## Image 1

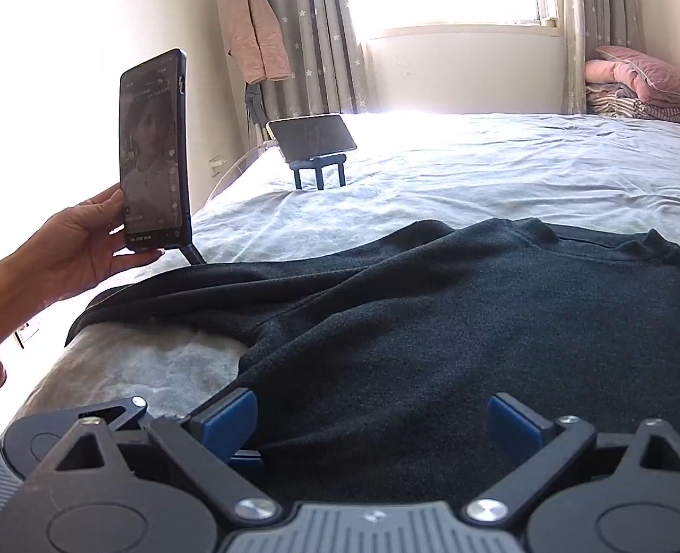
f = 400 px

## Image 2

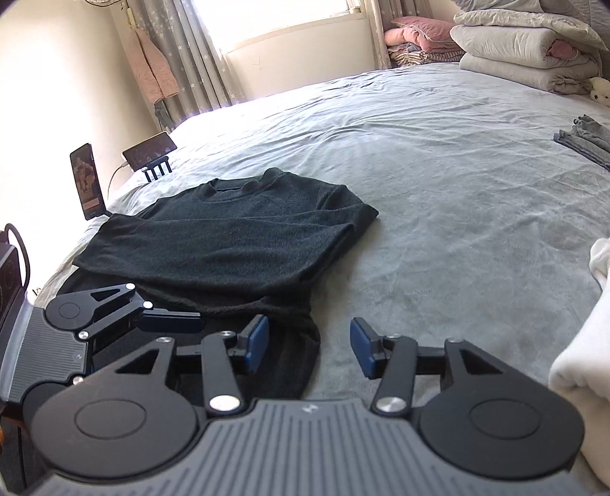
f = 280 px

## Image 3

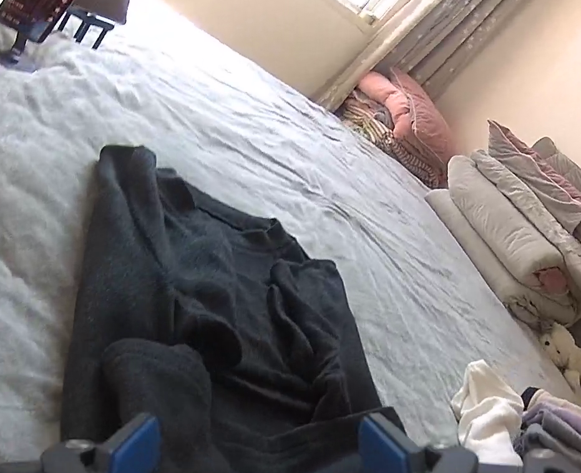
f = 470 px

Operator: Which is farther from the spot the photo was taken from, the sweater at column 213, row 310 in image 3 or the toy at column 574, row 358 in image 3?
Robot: toy
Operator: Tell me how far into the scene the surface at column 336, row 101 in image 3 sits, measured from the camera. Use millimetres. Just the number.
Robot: 2620
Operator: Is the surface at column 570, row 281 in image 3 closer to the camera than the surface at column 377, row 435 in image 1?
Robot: Nope
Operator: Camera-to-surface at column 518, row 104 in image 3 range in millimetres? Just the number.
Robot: 2384
